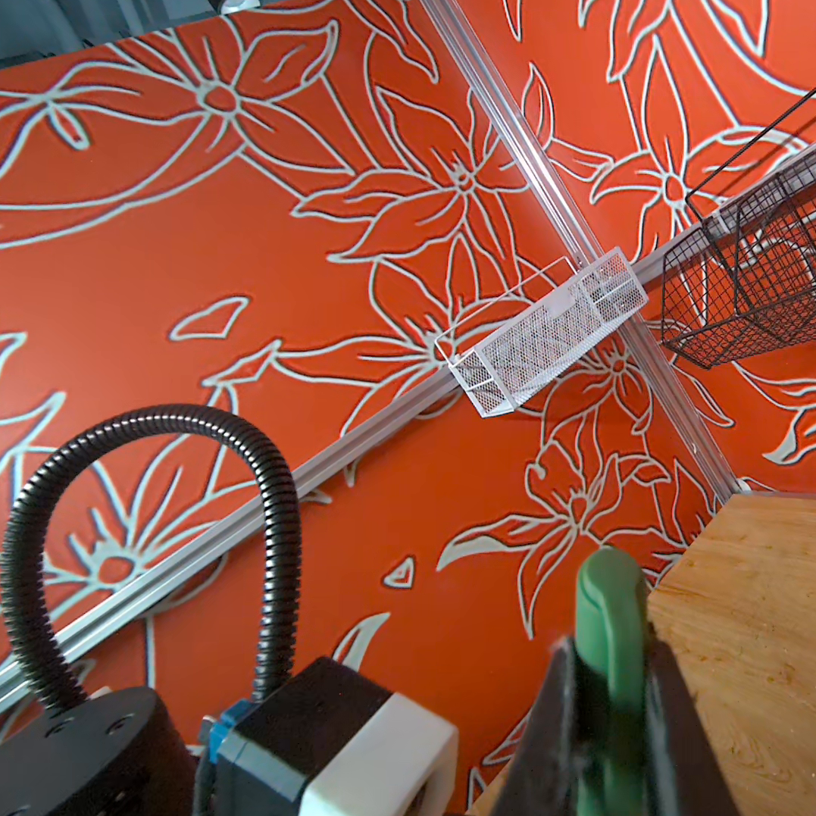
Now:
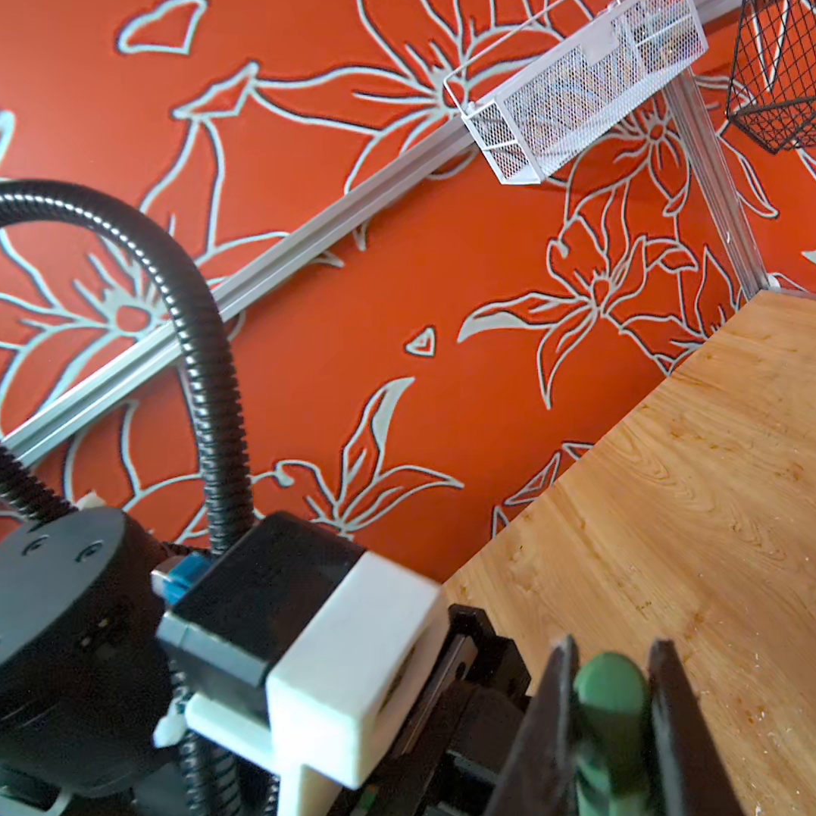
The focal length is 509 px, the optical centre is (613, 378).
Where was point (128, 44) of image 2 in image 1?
[178, 334]
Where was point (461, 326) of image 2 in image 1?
[440, 554]
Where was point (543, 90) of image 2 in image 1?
[518, 341]
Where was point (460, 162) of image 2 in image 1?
[446, 403]
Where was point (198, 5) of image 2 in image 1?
[242, 303]
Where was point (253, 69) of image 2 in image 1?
[276, 344]
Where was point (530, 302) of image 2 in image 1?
[510, 524]
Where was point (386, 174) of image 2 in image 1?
[379, 417]
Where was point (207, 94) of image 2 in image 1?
[234, 365]
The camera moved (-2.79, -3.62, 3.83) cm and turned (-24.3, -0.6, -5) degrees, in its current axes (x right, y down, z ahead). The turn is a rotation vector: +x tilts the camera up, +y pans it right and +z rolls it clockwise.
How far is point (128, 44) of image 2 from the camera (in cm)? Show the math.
Match in image 1: (178, 334)
Lens distortion: small, but non-square pixels can throw off triangulation
Estimated depth ≈ 47.4 cm
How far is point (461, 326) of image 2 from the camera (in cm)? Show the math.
Match in image 1: (440, 554)
Lens distortion: small, but non-square pixels can throw off triangulation
Estimated depth ≈ 67.7 cm
